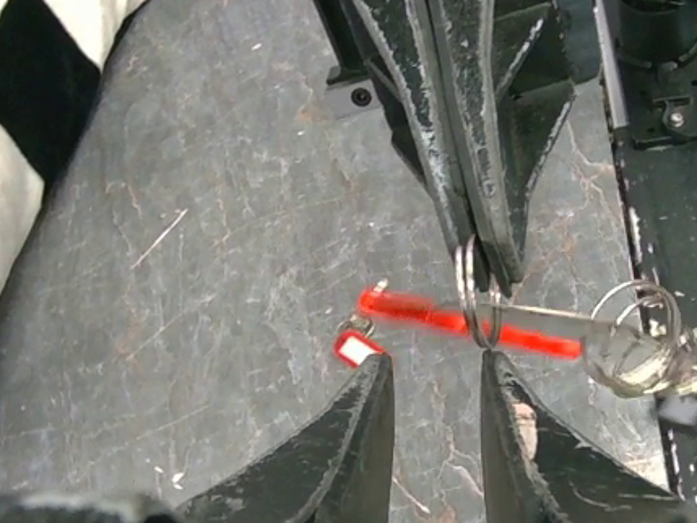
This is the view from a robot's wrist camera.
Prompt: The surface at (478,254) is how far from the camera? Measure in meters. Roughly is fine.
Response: 0.13 m

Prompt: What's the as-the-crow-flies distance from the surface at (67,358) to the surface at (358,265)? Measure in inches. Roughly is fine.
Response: 10 in

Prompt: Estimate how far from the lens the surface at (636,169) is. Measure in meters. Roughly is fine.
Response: 0.50 m

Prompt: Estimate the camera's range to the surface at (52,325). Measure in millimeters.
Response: 626 mm

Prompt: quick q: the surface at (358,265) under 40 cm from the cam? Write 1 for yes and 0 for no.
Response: 0

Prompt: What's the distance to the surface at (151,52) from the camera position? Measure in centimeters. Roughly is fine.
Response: 79 cm

